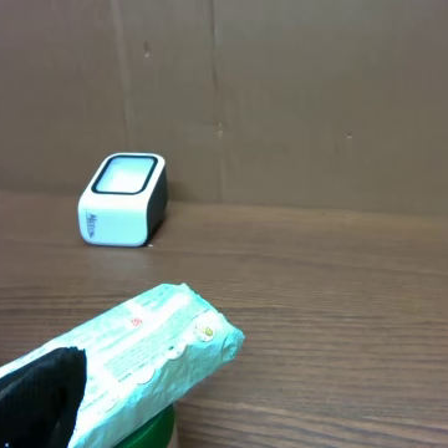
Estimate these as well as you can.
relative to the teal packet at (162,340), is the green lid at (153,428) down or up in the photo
Down.

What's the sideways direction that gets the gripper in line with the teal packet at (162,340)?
Left.

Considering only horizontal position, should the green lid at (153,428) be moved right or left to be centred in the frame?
Right.

